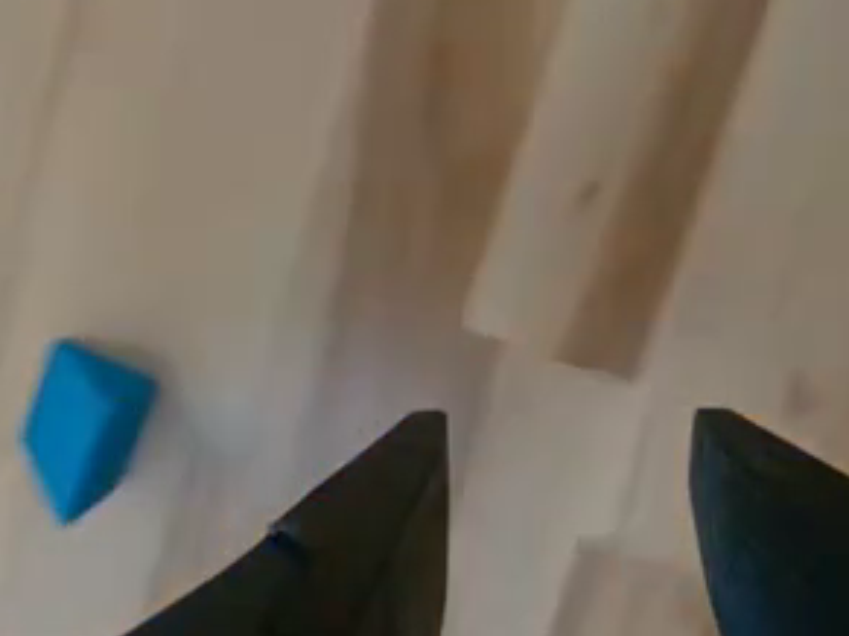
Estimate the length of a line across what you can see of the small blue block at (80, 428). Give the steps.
Actual span ~ 3.8 cm
Edges: (49, 507), (110, 355)
Span in pixels = sqrt((110 - 49)**2 + (507 - 355)**2) = 164 px
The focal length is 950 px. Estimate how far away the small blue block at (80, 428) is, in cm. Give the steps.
Distance from the camera = focal length * actual span / span in pixels = 950 * 3.8 / 164 = 22.0 cm
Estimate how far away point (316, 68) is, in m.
0.224
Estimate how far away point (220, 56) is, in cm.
22.4
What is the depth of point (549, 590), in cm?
23.8
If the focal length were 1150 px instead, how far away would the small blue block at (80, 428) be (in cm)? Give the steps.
Distance from the camera = focal length * actual span / span in pixels = 1150 * 3.8 / 164 = 26.6 cm
